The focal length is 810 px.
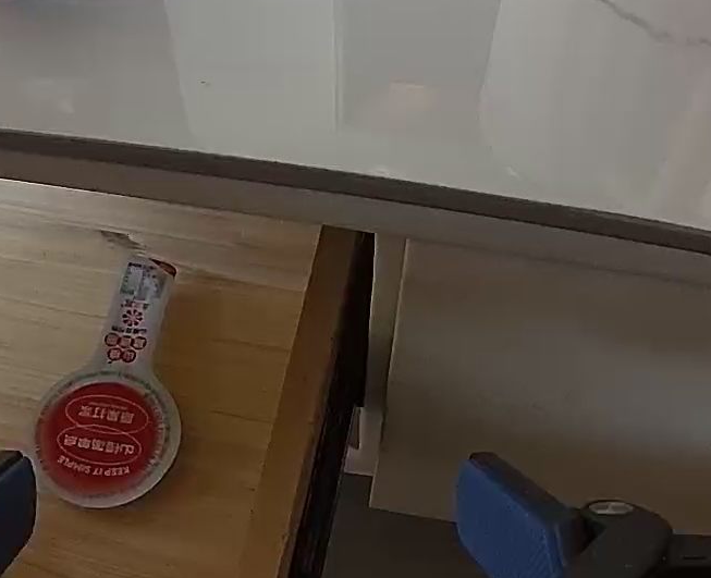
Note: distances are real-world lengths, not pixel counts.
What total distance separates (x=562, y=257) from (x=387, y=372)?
104 millimetres

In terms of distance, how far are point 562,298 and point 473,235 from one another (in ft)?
0.13

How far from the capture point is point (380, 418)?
0.920 feet

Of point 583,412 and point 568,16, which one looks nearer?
point 568,16

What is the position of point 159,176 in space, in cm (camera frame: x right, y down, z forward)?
(-4.2, -2.4, 16.9)

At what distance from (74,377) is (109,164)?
15.3 centimetres

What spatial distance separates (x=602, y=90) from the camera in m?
0.18

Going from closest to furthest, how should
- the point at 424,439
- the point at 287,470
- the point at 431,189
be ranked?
the point at 431,189, the point at 287,470, the point at 424,439

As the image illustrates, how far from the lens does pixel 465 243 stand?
0.17m

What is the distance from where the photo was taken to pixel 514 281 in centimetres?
19.3

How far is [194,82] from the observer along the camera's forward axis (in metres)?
0.17

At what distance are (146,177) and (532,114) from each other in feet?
0.28

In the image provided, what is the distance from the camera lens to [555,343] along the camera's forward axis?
0.697 feet

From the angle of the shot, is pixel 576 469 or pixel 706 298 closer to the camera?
pixel 706 298

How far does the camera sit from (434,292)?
0.20 m

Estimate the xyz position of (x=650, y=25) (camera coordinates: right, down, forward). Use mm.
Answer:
(77, -66, 189)

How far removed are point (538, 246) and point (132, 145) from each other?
8.9cm

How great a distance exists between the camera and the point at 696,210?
0.16 meters

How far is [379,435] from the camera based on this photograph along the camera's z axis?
0.29m

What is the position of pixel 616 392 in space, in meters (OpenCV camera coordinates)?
(0.078, 0.030, 0.229)

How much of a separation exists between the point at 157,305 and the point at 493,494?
0.23m

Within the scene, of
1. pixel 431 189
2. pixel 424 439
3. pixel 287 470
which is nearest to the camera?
pixel 431 189

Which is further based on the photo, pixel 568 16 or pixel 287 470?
pixel 287 470
